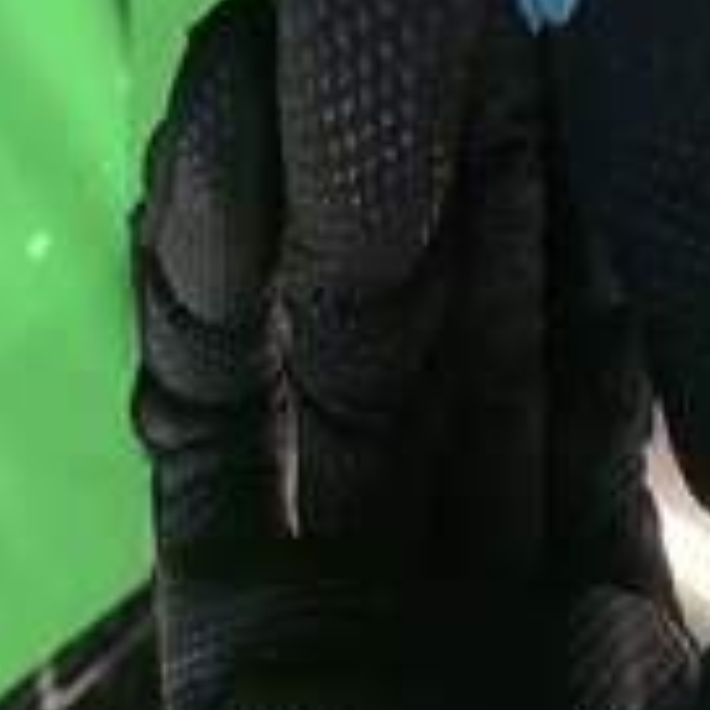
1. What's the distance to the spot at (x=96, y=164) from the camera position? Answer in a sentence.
The spot at (x=96, y=164) appears at a camera distance of 1170 millimeters.
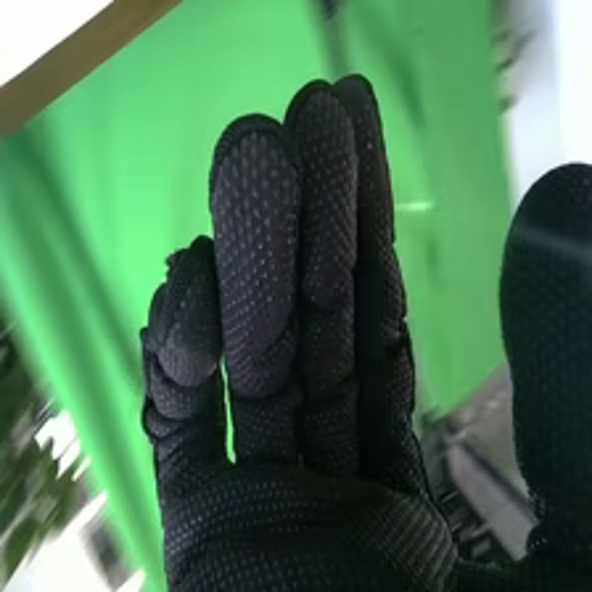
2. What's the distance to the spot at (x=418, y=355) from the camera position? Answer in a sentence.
The spot at (x=418, y=355) appears at a camera distance of 1245 millimeters.
